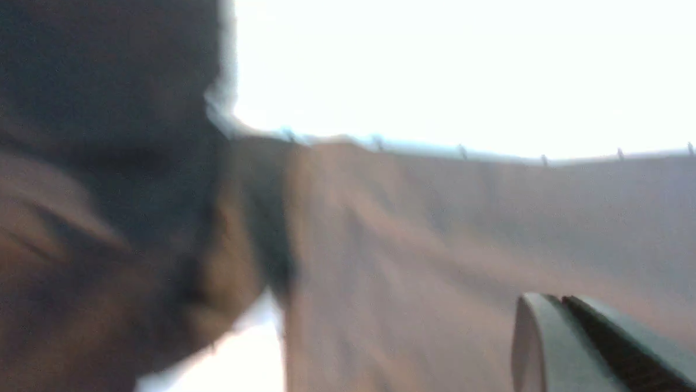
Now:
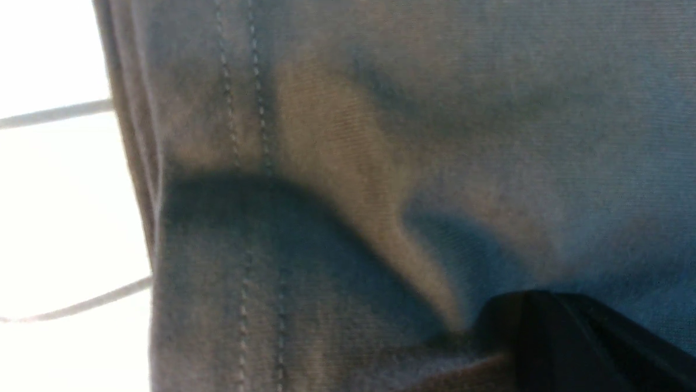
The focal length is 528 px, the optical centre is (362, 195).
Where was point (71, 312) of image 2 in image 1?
out of view
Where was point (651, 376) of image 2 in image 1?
on the gripper
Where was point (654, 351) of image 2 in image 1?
on the gripper
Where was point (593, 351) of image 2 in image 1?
on the gripper
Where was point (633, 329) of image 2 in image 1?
on the gripper
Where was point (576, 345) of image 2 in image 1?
on the gripper
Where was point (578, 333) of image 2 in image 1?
on the gripper
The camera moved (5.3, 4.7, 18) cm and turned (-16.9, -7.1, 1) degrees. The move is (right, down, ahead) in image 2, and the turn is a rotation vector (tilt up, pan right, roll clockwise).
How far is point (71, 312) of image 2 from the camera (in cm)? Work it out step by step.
Same point in image 1: out of view, so can't triangulate
Estimated depth: about 11.8 cm
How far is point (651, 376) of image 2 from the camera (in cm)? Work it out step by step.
Same point in image 1: it moves with the camera, so can't triangulate
Estimated depth: about 8.3 cm
